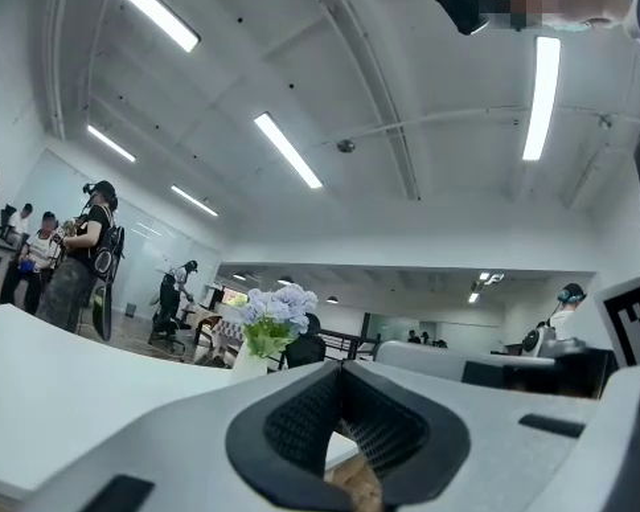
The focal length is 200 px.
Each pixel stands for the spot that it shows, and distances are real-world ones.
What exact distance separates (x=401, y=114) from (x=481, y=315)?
5.906 metres

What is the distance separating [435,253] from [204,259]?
18.979ft

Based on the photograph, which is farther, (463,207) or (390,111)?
(463,207)

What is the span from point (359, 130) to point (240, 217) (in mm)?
4868

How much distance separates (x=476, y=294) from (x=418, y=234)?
3.928m

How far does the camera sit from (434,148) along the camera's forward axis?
7.819 feet

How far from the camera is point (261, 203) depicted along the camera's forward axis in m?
5.260

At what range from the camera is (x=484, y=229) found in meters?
2.496

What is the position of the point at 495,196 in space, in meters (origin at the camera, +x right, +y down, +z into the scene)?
(2.831, -1.030, 2.521)

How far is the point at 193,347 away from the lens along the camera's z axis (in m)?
3.425

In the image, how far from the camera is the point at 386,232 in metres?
3.427

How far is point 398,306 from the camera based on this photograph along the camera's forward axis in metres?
5.489

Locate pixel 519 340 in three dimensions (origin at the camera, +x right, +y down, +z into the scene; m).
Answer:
(5.752, 2.427, 3.898)

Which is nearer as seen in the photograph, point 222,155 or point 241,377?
point 241,377

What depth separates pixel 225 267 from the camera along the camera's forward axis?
6.180 m

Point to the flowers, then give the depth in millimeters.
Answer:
[275,310], 358 millimeters

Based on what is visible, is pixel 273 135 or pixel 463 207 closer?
pixel 273 135

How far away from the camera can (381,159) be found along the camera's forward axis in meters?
2.968
